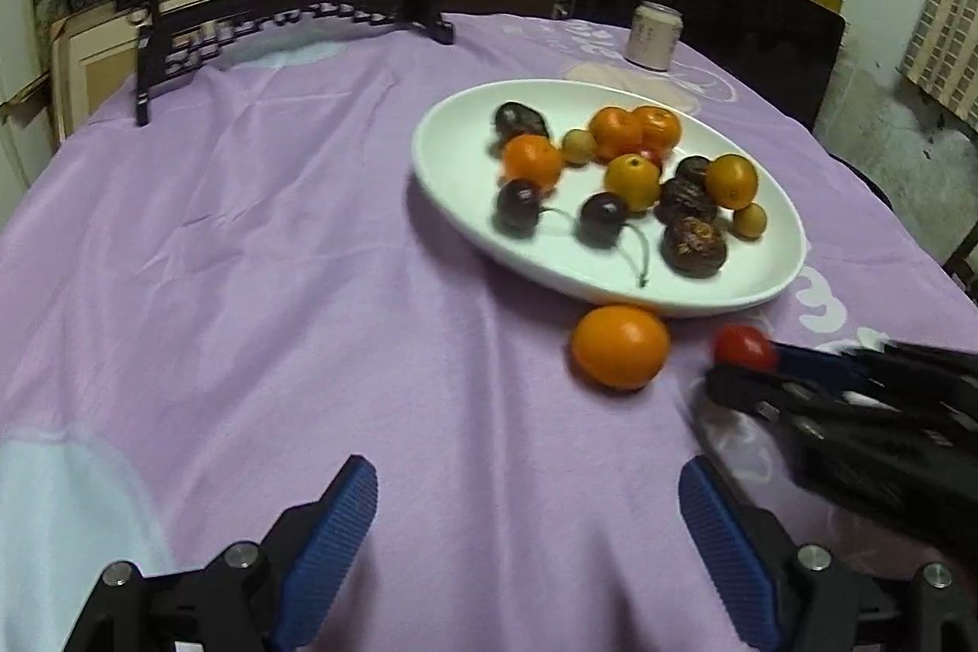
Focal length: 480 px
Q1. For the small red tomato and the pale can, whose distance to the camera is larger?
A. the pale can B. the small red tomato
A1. A

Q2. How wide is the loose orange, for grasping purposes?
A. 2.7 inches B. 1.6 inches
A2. B

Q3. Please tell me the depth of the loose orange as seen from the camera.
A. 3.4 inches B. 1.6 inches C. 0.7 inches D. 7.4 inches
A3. D

